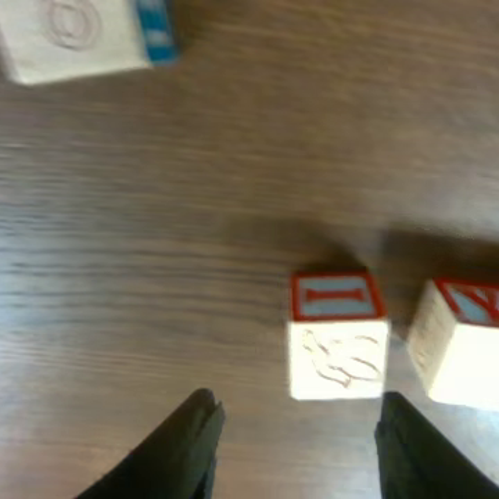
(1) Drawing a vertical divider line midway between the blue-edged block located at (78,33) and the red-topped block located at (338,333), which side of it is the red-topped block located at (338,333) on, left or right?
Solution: Right
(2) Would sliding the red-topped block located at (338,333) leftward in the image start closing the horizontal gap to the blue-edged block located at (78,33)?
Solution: Yes
